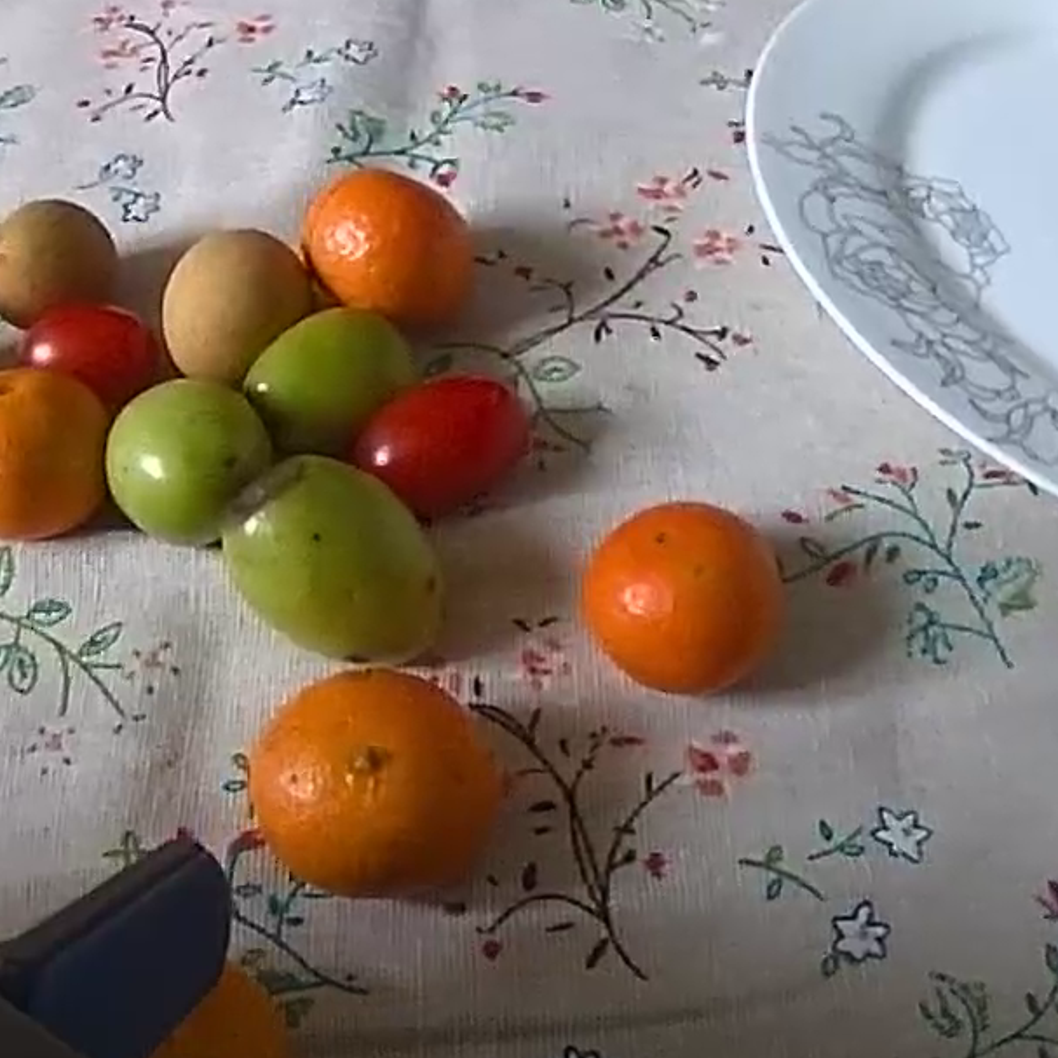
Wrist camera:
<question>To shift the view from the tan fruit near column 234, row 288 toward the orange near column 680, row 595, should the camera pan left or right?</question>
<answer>right</answer>
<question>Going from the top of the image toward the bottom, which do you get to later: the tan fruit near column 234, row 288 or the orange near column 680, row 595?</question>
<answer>the orange</answer>
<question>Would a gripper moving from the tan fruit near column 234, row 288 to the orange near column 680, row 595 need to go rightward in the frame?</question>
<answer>yes</answer>
